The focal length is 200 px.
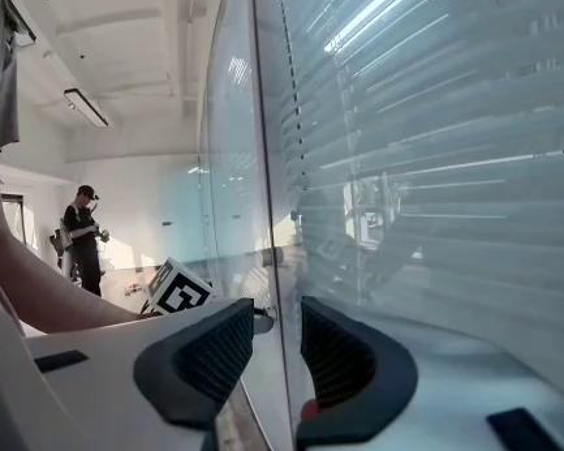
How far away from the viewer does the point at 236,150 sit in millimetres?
546

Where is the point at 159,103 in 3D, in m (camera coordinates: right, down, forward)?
(-2.499, -2.414, 3.141)

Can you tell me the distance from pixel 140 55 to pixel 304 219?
3.431 m

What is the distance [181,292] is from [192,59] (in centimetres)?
342.8

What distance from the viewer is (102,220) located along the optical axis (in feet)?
10.708

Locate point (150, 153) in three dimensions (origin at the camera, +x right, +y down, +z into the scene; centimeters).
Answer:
(-286.6, -151.3, 360.8)

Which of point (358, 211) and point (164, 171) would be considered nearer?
point (358, 211)

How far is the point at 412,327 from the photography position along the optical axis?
0.134 m

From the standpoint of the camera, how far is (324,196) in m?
0.221

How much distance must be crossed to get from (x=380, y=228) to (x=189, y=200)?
442.2 centimetres

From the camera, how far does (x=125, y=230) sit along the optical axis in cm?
347.7

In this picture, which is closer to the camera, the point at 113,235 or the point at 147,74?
the point at 147,74

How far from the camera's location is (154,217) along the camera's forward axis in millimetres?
3712

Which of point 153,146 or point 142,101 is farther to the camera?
point 153,146

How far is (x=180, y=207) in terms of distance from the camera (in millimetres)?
3934

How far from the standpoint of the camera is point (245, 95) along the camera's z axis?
413 millimetres

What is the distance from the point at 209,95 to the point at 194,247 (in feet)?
11.387
